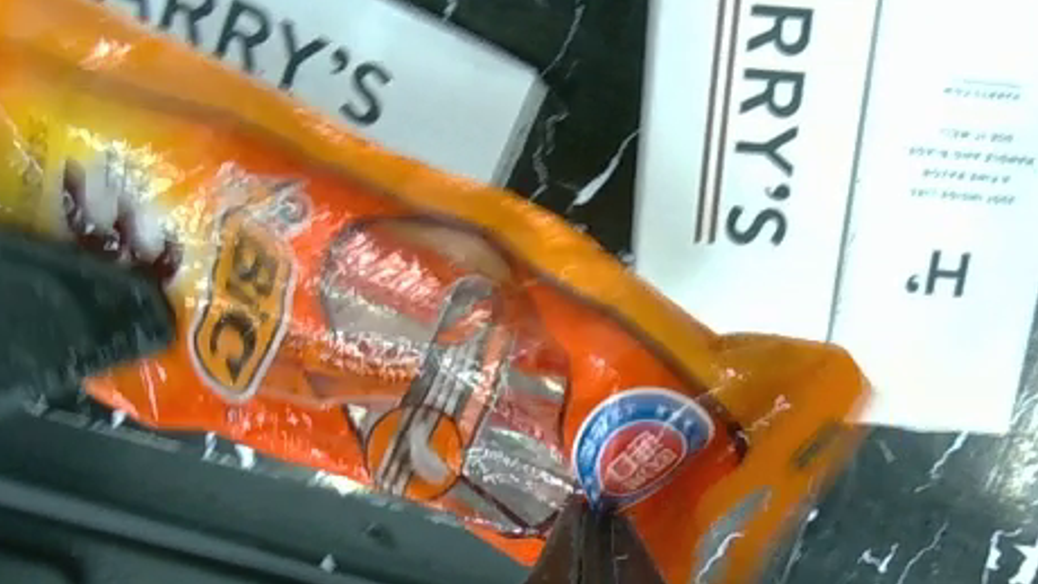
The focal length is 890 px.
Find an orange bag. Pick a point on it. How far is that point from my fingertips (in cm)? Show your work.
Where the fingertips would meet: pixel (598, 537), depth ≈ 14.9 cm
Orange bag: pixel (398, 328), depth ≈ 13.4 cm
Ahead = object depth - fingertip depth = 13.4 - 14.9 = -1.5 cm
Right of the fingertips ≈ -3.0 cm
Down from the fingertips ≈ -3.4 cm
Distance = √(ahead² + right² + down²) = √((-1.5)² + (-3.0)² + (-3.4)²) = 4.8 cm
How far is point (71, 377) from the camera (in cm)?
13.6
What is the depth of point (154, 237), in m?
0.136
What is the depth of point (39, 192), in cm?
13.6
